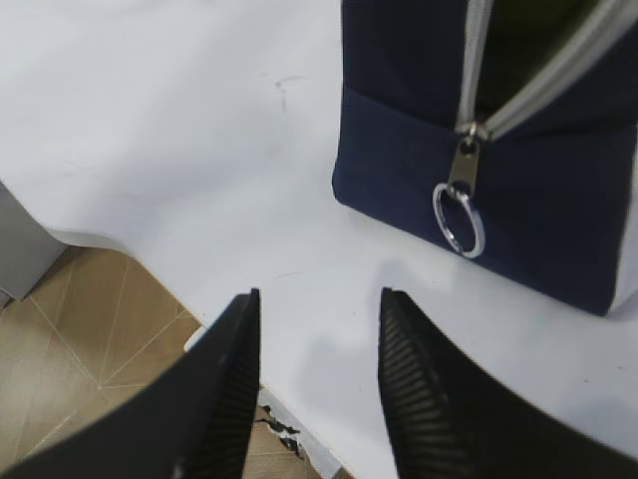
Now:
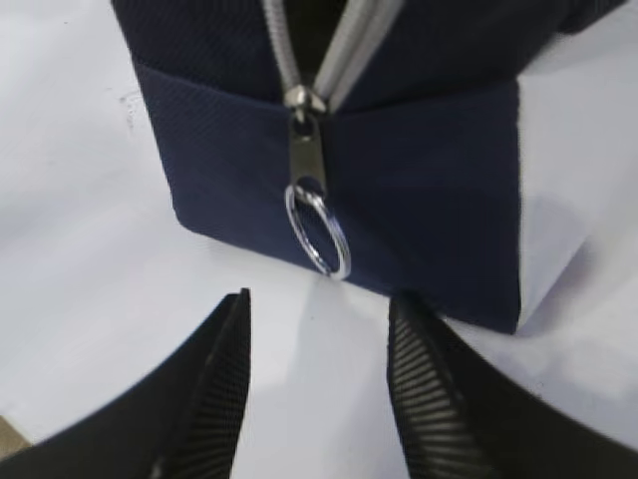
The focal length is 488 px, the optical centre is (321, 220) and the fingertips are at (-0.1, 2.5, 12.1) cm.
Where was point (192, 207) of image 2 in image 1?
[349, 185]
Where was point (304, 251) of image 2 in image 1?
[442, 233]
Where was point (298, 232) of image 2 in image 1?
[439, 218]
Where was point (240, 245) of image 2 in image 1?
[378, 218]
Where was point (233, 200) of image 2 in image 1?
[385, 187]
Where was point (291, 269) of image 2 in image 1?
[418, 242]
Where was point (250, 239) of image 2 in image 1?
[389, 215]
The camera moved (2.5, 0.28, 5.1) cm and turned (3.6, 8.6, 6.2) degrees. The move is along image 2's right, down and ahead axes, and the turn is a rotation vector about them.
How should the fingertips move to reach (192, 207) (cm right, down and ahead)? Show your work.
Match in image 1: (349, 185)
Lens distortion: small
Without the rotation = (349, 185) rotated by (-3.6, -8.6, -6.2) degrees = (273, 217)
Shift in x = 273 - 192 = 81 px
Pixels from centre = 273 - 321 = -48 px
Depth = (focal length * move right - pixels from centre * move ahead) / shift = (488 * 2.5 - (-48) * 5.1) / 81 = (1220 - (-244.8)) / 81 = 1464.8 / 81 = 18.1 cm
Right of the camera = (x - centre x) * depth / focal length = (192 - 321) * 18.1 / 488 = -4.8 cm
Down from the camera = (y - centre y) * depth / focal length = (207 - 220) * 18.1 / 488 = -0.5 cm
From the fingertips = (right, down, depth) - fingertips = (-4.8, -0.5, 18.1) - (-0.1, 2.5, 12.1) = (-4.7, -3.0, 6.0) cm
Between the fingers? no
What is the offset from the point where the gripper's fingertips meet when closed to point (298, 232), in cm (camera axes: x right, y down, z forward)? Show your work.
Match in image 1: (439, 218)
Lens distortion: small
Without the rotation = (439, 218) rotated by (-3.6, -8.6, -6.2) degrees = (365, 240)
Shift in x = 365 - 298 = 67 px
Pixels from centre = 365 - 321 = 44 px
Depth = (focal length * move right - pixels from centre * move ahead) / shift = (488 * 2.5 - 44 * 5.1) / 67 = (1220 - 224.4) / 67 = 995.6 / 67 = 14.9 cm
Right of the camera = (x - centre x) * depth / focal length = (298 - 321) * 14.9 / 488 = -0.7 cm
Down from the camera = (y - centre y) * depth / focal length = (232 - 220) * 14.9 / 488 = 0.4 cm
From the fingertips = (right, down, depth) - fingertips = (-0.7, 0.4, 14.9) - (-0.1, 2.5, 12.1) = (-0.6, -2.1, 2.8) cm
Between the fingers? no
